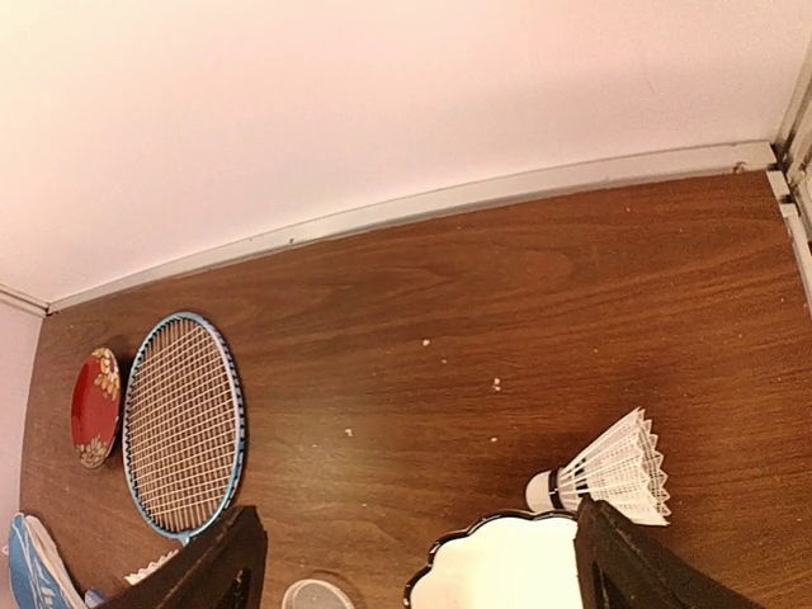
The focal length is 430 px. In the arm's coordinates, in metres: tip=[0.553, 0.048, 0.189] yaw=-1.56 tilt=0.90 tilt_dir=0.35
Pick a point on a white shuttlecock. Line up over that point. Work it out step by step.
White shuttlecock: pixel (615, 470)
Where the gripper would land: (525, 497)
Gap right in the picture ≈ 0.051 m
Gap up in the picture ≈ 0.010 m
Picture right, in the arm's axes = (cos(yaw), sin(yaw)) = (cos(-1.56), sin(-1.56)) = (0.011, -1.000)
Picture up, in the arm's axes = (-sin(yaw), cos(yaw)) = (1.000, 0.011)
Move = gap right * picture right + gap up * picture up = 0.051 * (0.011, -1.000) + 0.010 * (1.000, 0.011) = (0.011, -0.051) m
New position = tip + move = (0.553, 0.048) + (0.011, -0.051) = (0.564, -0.003) m
Distance to move = sqrt(0.011^2 + (-0.051)^2) = 0.052 m
Lined up before moving (within 0.02 m)? 0.052 >= 0.02, so no
